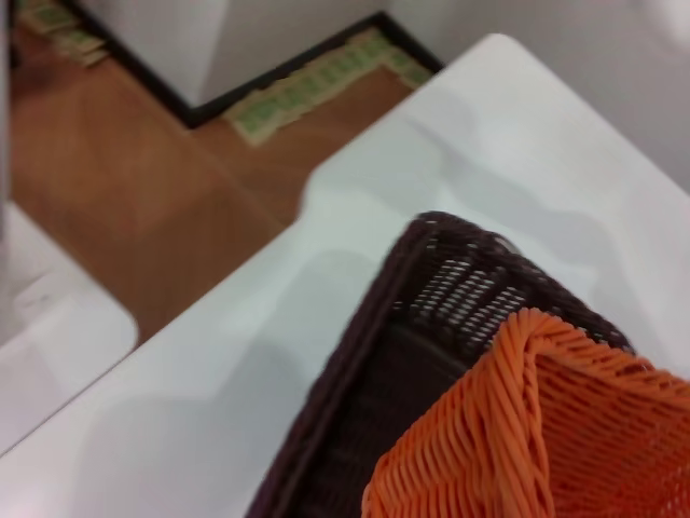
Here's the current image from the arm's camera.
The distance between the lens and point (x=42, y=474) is 36 centimetres.
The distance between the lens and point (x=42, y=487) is 36 centimetres.
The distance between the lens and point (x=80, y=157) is 131 centimetres.
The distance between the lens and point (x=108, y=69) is 145 centimetres.
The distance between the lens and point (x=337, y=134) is 166 centimetres.
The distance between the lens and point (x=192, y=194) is 137 centimetres.
